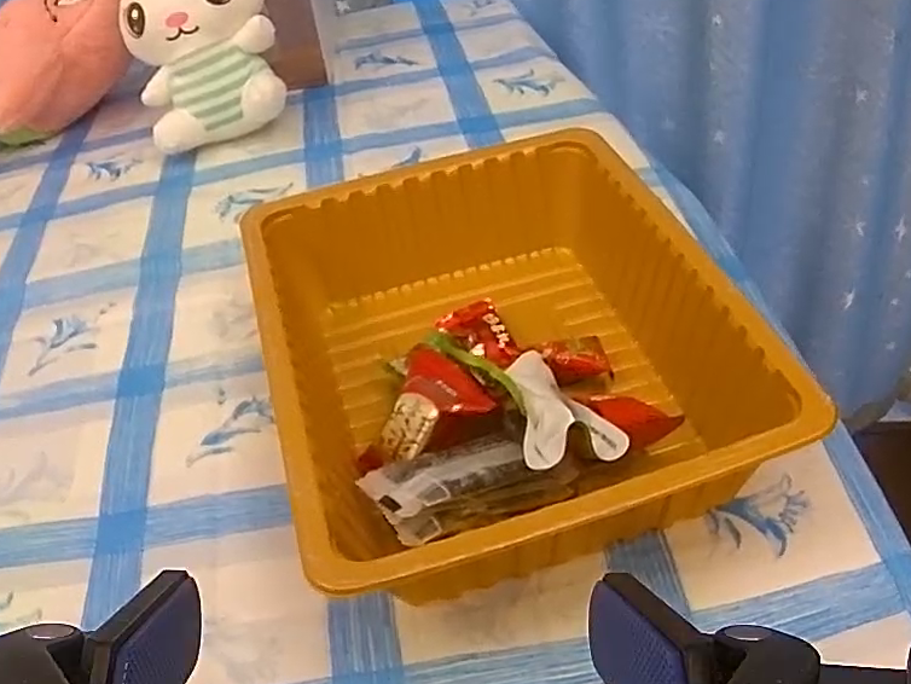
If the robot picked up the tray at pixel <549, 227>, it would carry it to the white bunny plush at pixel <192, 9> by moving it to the left in the frame.
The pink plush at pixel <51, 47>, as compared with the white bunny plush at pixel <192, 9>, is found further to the left in the image.
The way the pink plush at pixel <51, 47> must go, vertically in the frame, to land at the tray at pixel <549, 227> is down.
